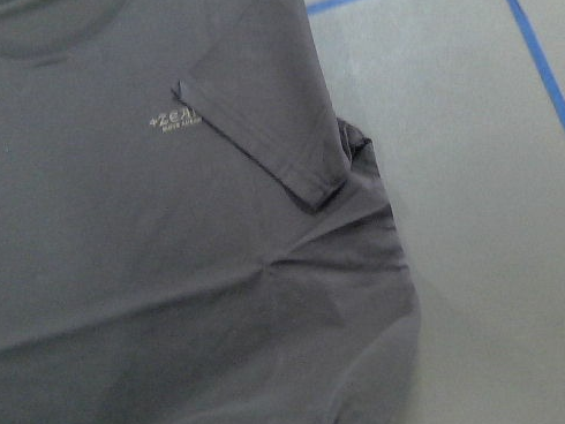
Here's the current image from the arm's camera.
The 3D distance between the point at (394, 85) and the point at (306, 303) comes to 20.0 centimetres.
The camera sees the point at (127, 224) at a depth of 45.4 centimetres.
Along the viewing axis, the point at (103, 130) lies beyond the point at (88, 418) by 7.6 centimetres.
